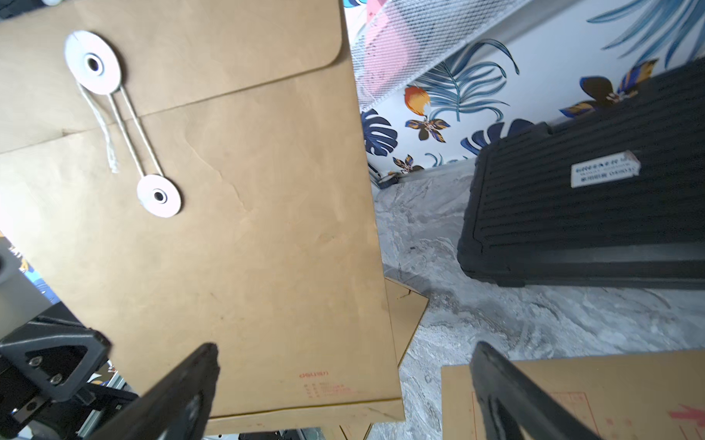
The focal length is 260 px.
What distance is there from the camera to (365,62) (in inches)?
18.31

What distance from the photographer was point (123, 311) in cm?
21.7

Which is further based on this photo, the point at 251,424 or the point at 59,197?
the point at 251,424

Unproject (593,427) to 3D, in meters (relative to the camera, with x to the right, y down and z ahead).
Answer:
(0.263, 0.210, 0.296)

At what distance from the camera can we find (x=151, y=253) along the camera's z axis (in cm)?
19.1

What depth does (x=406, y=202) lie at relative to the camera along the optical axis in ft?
2.700

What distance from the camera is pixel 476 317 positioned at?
457 mm

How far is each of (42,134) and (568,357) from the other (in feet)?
1.791

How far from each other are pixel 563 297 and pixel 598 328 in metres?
0.051

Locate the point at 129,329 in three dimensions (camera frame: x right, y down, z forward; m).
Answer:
(-0.198, 0.091, 0.227)

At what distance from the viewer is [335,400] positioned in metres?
0.258

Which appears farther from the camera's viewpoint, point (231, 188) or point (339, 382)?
point (339, 382)

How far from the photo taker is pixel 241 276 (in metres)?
0.198

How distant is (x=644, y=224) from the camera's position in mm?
295

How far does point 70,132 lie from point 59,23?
0.056 m

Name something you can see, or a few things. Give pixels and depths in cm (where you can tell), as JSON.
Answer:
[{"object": "file bag", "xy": [212, 209], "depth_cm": 17.3}, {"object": "white string", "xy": [122, 126]}]

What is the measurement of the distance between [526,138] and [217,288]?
55.1cm

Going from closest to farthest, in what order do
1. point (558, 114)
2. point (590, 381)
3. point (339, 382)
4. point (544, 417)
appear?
point (544, 417) → point (339, 382) → point (590, 381) → point (558, 114)
